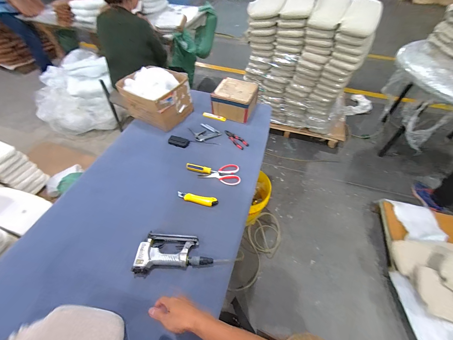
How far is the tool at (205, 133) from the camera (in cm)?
107.1
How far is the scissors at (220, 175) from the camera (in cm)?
90.8
